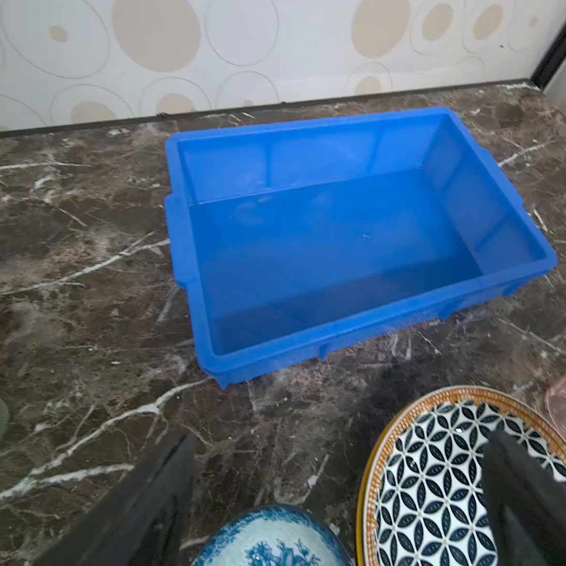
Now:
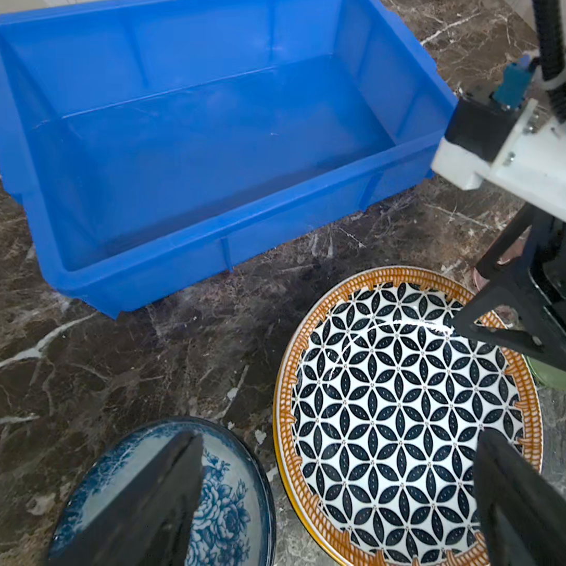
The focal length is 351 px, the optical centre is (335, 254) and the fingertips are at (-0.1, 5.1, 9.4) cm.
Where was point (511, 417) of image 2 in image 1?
out of view
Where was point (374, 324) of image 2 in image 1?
[451, 438]
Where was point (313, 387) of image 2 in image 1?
[392, 493]
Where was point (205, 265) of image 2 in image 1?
[305, 354]
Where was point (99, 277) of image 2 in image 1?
[238, 364]
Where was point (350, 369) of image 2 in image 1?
[426, 480]
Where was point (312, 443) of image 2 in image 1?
[389, 552]
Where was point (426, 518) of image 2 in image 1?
out of view
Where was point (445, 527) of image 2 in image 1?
out of view
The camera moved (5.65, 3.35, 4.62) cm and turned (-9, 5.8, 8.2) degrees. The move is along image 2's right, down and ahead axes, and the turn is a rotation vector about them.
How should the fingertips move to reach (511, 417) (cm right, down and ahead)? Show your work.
Match in image 1: out of view, so can't triangulate
Depth ≈ 28.5 cm
Right of the camera ≈ 14.3 cm
Down from the camera ≈ 12.4 cm
From the fingertips = (right, down, depth) − fingertips = (14.3, 12.4, 28.5) − (-0.1, 5.1, 9.4) = (14.4, 7.3, 19.1) cm
Between the fingers? no
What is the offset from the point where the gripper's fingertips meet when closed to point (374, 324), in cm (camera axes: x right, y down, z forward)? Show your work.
Match in image 1: (451, 438)
Lens distortion: small
With the camera's turn undone = (451, 438) rotated by (9, -5.8, -8.2) degrees = (426, 355)
Shift in x = 426 − 374 = 52 px
Pixels from centre = 426 − 335 = 91 px
Depth = (focal length × move right − pixels from centre × move ahead) / shift = (351 × 5.65 − 91 × 4.62) / 52 = (1983.15 − 420.42) / 52 = 1562.73 / 52 = 30.1 cm
Right of the camera ≈ 3.4 cm
Down from the camera ≈ 5.6 cm
From the fingertips = (right, down, depth) − fingertips = (3.4, 5.6, 30.1) − (-0.1, 5.1, 9.4) = (3.5, 0.5, 20.7) cm
Between the fingers? no
